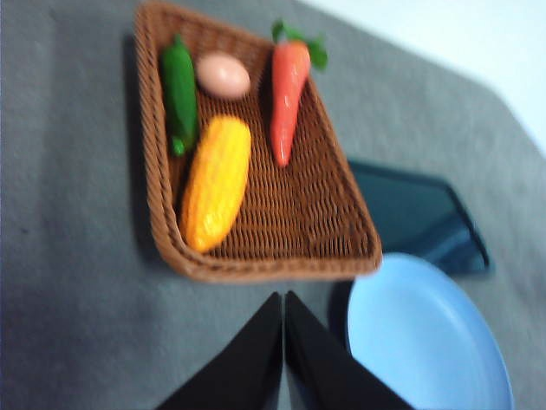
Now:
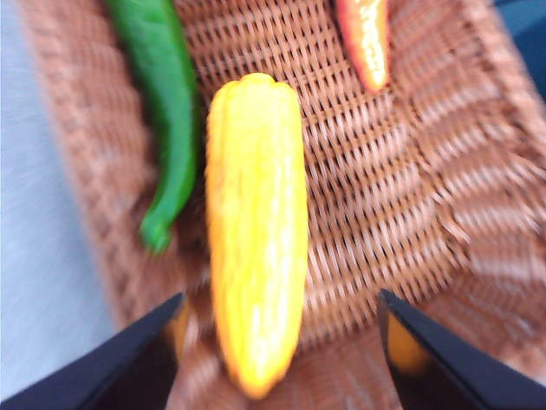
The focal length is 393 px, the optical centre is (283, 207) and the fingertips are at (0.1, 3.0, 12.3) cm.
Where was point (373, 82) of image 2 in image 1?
[281, 159]
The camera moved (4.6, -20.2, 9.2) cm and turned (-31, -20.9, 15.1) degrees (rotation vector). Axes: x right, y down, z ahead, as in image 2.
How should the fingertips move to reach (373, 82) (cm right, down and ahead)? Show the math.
Same point in image 1: (281, 159)
Lens distortion: small
With the camera's turn undone = (281, 159) rotated by (31, 20.9, -15.1) degrees = (400, -134)
Disparity in y = -134 - 82 = -216 px
Pixels from centre = -134 - 207 = -341 px
Depth = (focal length * move down - pixels from centre * move ahead) / disparity = (393 * (-20.2) - (-341) * 9.2) / (-216) = (-7938.6 - (-3137.2)) / (-216) = -4801.4 / (-216) = 22.2 cm
Right of the camera = (x - centre x) * depth / focal length = (373 - 283) * 22.2 / 393 = 5.1 cm
Down from the camera = (y - centre y) * depth / focal length = (82 - 207) * 22.2 / 393 = -7.1 cm
Offset = (right, down, depth) - fingertips = (5.1, -7.1, 22.2) - (0.1, 3.0, 12.3) = (5.0, -10.1, 9.9) cm
Between the fingers? no
